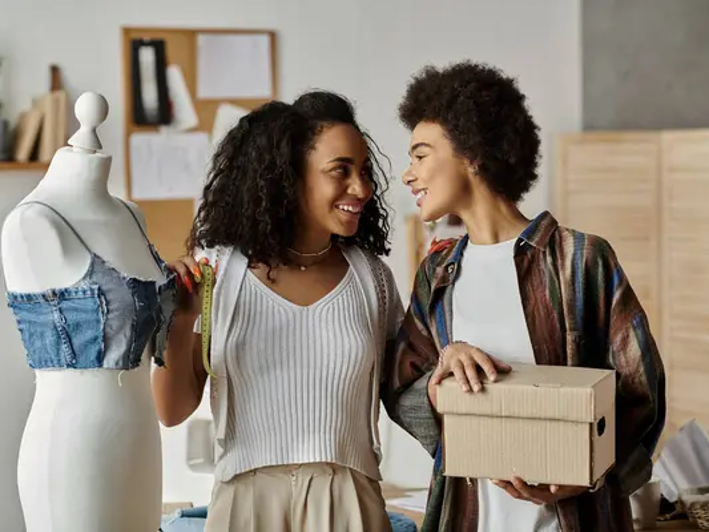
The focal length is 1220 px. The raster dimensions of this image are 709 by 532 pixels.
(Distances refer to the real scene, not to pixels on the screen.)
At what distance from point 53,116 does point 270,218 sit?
2886 mm

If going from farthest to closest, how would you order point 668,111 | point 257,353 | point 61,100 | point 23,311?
point 668,111
point 61,100
point 257,353
point 23,311

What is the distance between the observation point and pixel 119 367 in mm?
1812

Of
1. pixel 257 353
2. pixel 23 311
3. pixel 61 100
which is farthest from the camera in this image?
pixel 61 100

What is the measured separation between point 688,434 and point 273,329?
1461 millimetres

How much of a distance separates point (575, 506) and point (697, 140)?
340cm

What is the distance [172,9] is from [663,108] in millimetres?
2356

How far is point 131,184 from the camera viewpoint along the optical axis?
5.12m

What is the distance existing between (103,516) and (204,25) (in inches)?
146

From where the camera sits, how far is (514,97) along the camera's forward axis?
2.24 meters

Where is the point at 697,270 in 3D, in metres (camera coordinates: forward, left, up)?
(5.23, -1.47, -0.02)

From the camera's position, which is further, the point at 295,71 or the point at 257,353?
the point at 295,71

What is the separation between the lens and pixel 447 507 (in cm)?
217

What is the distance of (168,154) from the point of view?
17.0ft

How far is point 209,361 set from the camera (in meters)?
2.10

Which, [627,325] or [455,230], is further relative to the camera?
[455,230]

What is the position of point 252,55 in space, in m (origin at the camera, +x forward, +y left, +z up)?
(5.31, 0.45, 0.92)

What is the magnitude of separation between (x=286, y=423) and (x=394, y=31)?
3700mm

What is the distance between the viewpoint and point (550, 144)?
19.1 ft

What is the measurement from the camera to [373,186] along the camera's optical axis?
2.27 meters

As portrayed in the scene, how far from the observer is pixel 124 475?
6.06 feet

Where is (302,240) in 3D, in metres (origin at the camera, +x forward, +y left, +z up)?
(2.23, 0.09, 0.05)

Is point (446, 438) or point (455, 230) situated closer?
point (446, 438)
